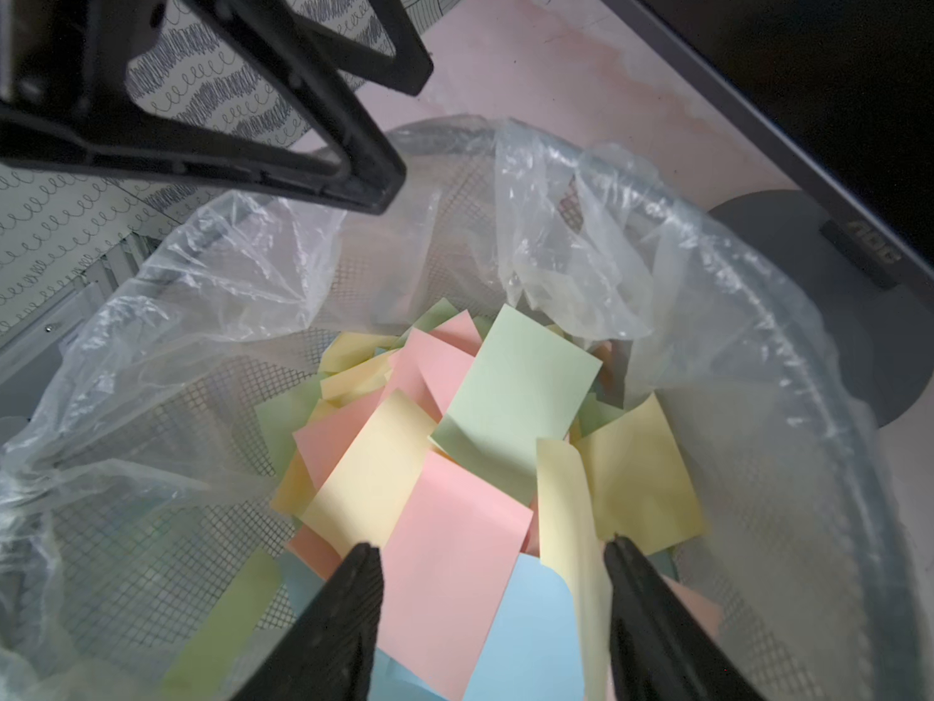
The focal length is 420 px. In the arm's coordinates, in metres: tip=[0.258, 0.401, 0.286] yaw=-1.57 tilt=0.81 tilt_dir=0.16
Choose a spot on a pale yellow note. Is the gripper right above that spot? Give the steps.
Pale yellow note: at (569, 525)
Where the gripper would land: (520, 526)
Gap right in the picture ≈ 0.020 m
Gap up in the picture ≈ 0.001 m
Picture right, in the arm's axes = (cos(yaw), sin(yaw)) = (cos(-1.57), sin(-1.57)) = (0.001, -1.000)
Picture up, in the arm's axes = (-sin(yaw), cos(yaw)) = (1.000, 0.001)
Move = gap right · picture right + gap up · picture up = 0.020 · (0.001, -1.000) + 0.001 · (1.000, 0.001) = (0.001, -0.020) m
New position = tip + move = (0.258, 0.401) + (0.001, -0.020) = (0.259, 0.381) m
Distance to move = √(0.001² + (-0.020)²) = 0.02002 m
Lined up (within 0.02 m)? 0.02002 ≥ 0.02, so no
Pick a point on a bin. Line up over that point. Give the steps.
Bin: at (202, 409)
Where the gripper would land: (520, 526)
Gap right in the picture ≈ -0.120 m
Gap up in the picture ≈ 0.039 m
Picture right, in the arm's axes = (cos(yaw), sin(yaw)) = (cos(-1.57), sin(-1.57)) = (0.001, -1.000)
Picture up, in the arm's axes = (-sin(yaw), cos(yaw)) = (1.000, 0.001)
Move = gap right · picture right + gap up · picture up = -0.120 · (0.001, -1.000) + 0.039 · (1.000, 0.001) = (0.039, 0.120) m
New position = tip + move = (0.258, 0.401) + (0.039, 0.120) = (0.297, 0.521) m
Distance to move = √(0.039² + 0.120²) = 0.126 m
Lined up already (within 0.02 m)? 0.126 ≥ 0.02, so no
